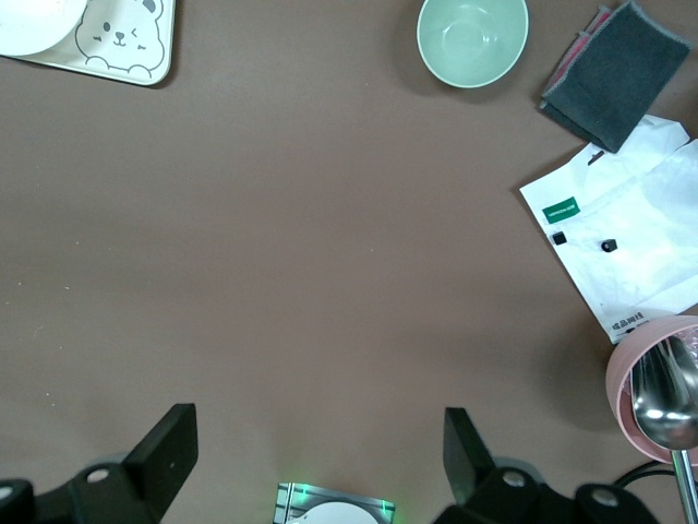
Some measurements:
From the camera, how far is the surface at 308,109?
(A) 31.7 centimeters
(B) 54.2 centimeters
B

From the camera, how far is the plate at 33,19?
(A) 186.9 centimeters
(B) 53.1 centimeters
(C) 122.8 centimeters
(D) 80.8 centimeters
B

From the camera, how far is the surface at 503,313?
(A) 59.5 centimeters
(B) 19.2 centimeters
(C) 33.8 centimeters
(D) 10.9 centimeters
A

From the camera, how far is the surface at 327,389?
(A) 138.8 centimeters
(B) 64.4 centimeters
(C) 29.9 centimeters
B

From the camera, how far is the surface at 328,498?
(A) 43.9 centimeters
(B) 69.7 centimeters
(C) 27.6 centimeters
B

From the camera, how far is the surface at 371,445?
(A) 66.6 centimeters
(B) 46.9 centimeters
A

